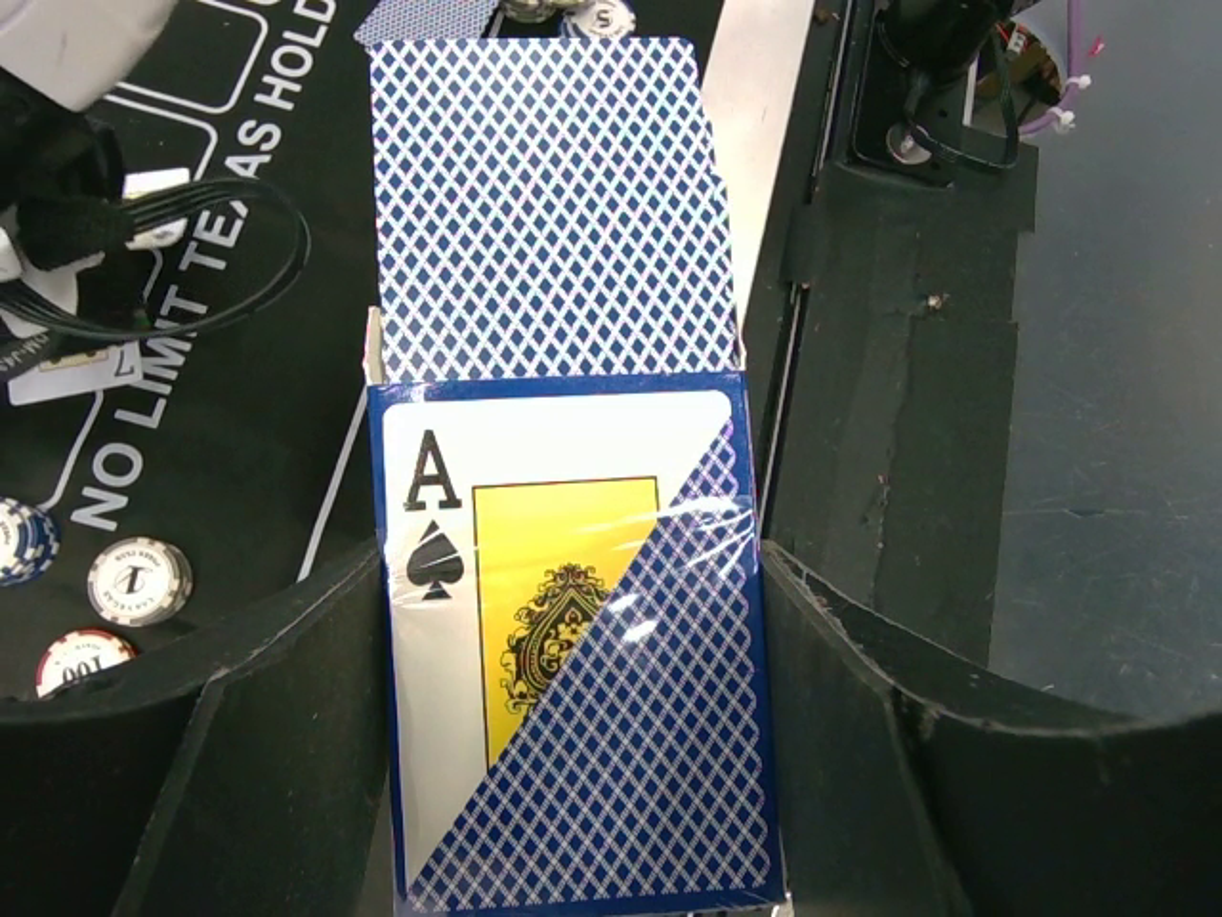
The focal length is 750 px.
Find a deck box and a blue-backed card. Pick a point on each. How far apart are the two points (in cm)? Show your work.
Deck box: pixel (571, 669), depth ≈ 12.2 cm
Blue-backed card: pixel (543, 201), depth ≈ 13.6 cm
Offset in the image plane ≈ 8.1 cm
Depth offset = 13.6 - 12.2 = 1.4 cm
Total distance = √(offset in the image plane² + depth offset²) = √(8.1² + 1.4²) = 8.2 cm
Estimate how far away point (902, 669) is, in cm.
8.2
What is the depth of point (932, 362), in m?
0.441
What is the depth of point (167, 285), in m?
0.394
